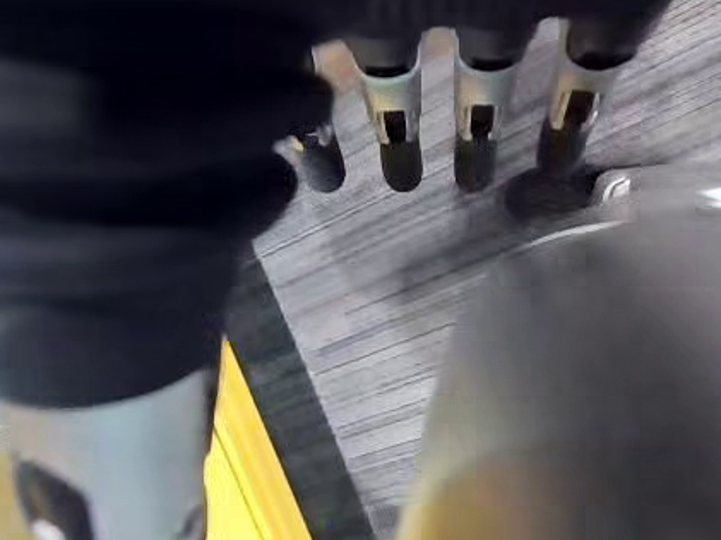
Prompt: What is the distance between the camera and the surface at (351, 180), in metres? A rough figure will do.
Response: About 0.69 metres

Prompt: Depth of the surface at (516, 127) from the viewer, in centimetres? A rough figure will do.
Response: About 59 centimetres

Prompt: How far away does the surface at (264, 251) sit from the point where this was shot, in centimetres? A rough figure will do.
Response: About 76 centimetres

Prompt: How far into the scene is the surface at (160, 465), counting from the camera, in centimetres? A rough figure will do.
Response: About 7 centimetres

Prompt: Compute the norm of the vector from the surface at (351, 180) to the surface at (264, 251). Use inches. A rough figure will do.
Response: About 7 inches

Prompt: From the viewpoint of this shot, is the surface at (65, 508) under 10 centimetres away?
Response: Yes

